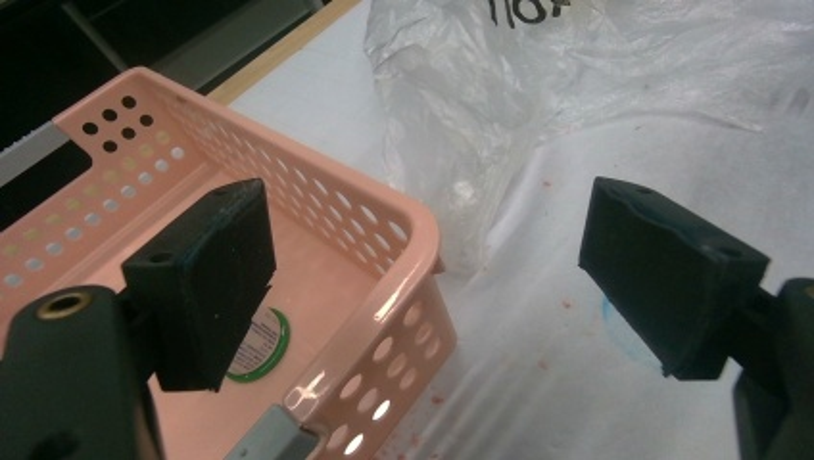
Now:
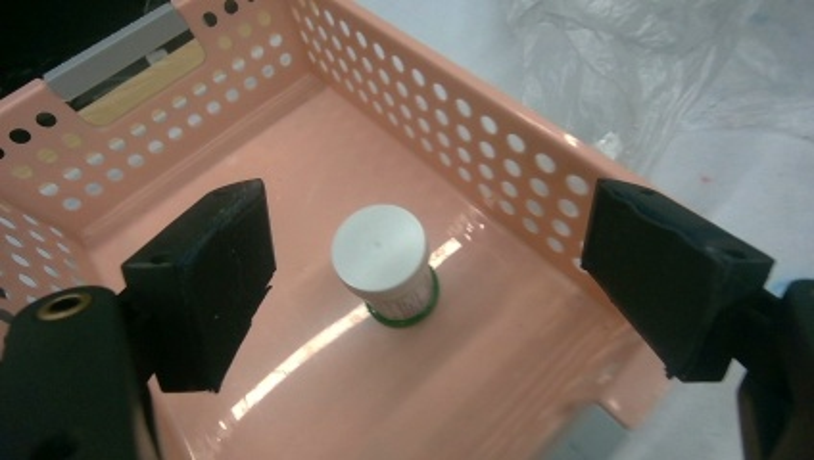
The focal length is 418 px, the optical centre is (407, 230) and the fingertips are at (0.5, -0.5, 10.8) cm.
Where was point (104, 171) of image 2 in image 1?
[2, 280]
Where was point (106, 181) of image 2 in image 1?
[4, 289]
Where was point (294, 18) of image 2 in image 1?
[175, 118]
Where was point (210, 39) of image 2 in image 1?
[94, 145]
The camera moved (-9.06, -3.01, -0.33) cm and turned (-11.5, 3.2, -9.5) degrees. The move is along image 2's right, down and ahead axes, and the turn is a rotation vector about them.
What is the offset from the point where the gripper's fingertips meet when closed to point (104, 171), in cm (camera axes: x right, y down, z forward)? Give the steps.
Same point in image 1: (2, 280)
Lens distortion: small
With the camera's turn undone = (2, 280) rotated by (11.5, -3.2, 9.5) degrees = (-47, 122)
Shift in x = -47 - 104 = -151 px
Pixels from centre = -47 - 407 = -454 px
Depth = (focal length · move right - pixels from centre · move ahead) / shift = (418 · (-9.06) - (-454) · (-0.33)) / (-151) = (-3787.08 - 149.82) / (-151) = -3936.9 / (-151) = 26.1 cm
Right of the camera ≈ -19.1 cm
Down from the camera ≈ -3.8 cm
From the fingertips = (right, down, depth) - fingertips = (-19.1, -3.8, 26.1) - (0.5, -0.5, 10.8) = (-19.6, -3.3, 15.3) cm
Between the fingers? no
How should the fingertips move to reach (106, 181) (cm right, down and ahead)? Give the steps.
Same point in image 1: (4, 289)
Lens distortion: small
With the camera's turn undone = (4, 289) rotated by (11.5, -3.2, 9.5) degrees = (-45, 132)
Shift in x = -45 - 106 = -151 px
Pixels from centre = -45 - 407 = -452 px
Depth = (focal length · move right - pixels from centre · move ahead) / shift = (418 · (-9.06) - (-452) · (-0.33)) / (-151) = (-3787.08 - 149.16) / (-151) = -3936.24 / (-151) = 26.1 cm
Right of the camera ≈ -19.0 cm
Down from the camera ≈ -3.2 cm
From the fingertips = (right, down, depth) - fingertips = (-19.0, -3.2, 26.1) - (0.5, -0.5, 10.8) = (-19.5, -2.7, 15.3) cm
Between the fingers? no
